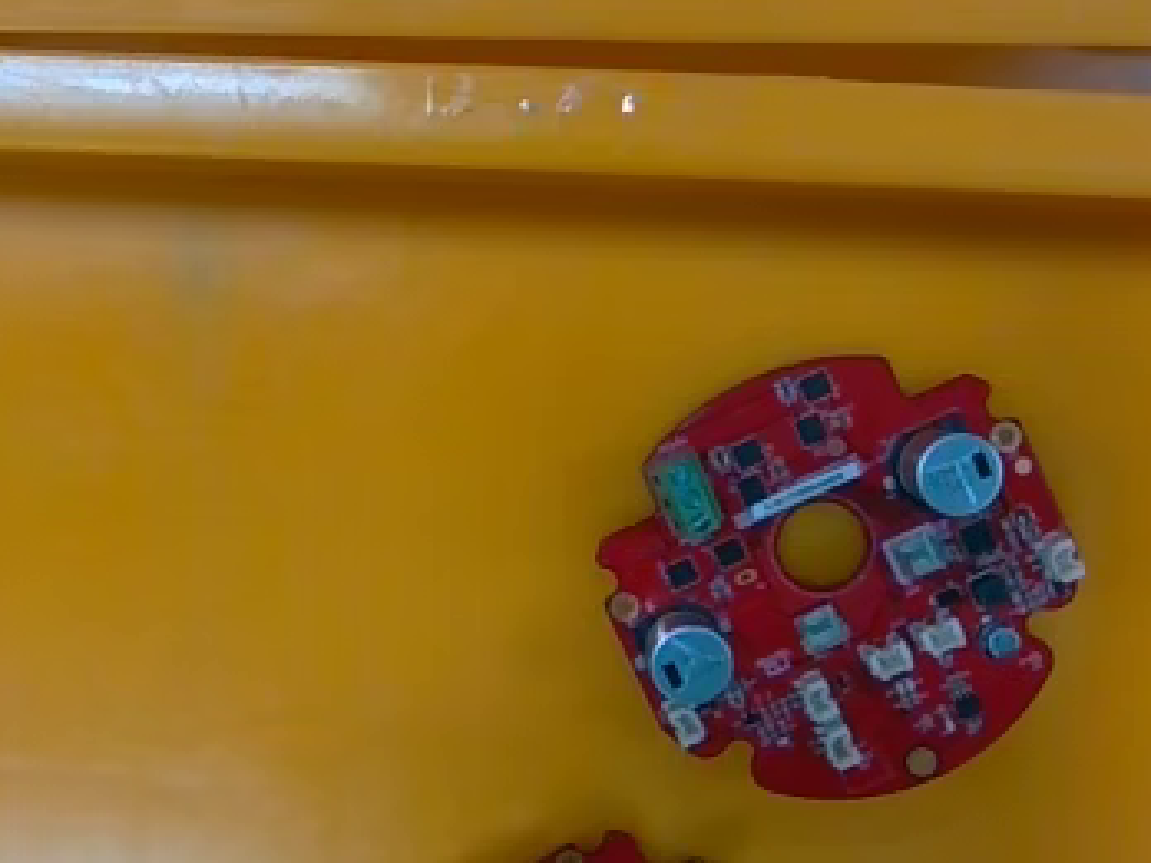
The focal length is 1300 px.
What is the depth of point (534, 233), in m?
0.26
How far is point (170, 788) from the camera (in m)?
0.29
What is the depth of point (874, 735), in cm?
26.6
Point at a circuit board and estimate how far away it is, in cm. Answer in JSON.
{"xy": [934, 646], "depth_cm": 26.2}
